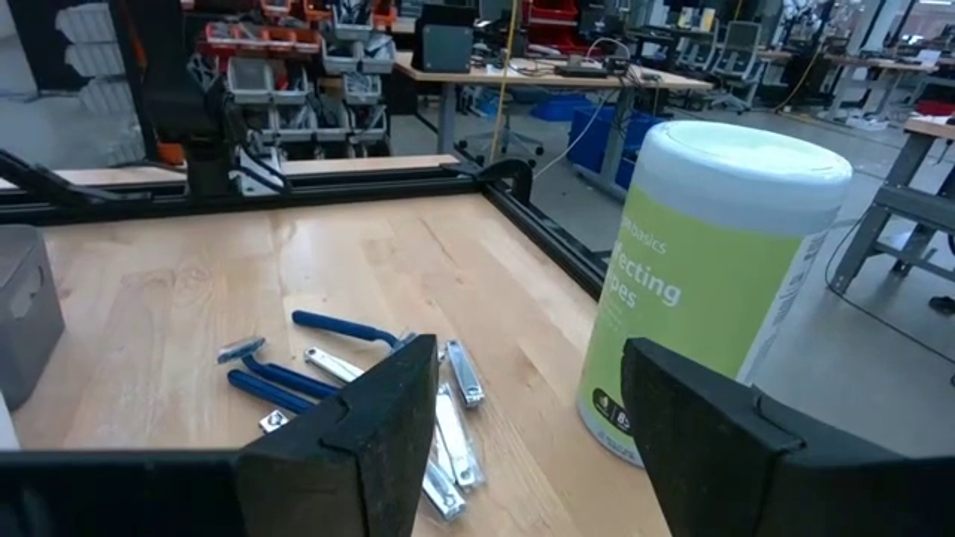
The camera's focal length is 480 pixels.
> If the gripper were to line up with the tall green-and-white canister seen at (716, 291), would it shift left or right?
Right
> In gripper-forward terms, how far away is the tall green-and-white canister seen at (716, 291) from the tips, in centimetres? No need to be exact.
~14 cm
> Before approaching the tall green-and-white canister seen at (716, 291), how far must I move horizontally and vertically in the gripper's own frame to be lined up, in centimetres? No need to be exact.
11 cm to the right, 4 cm down
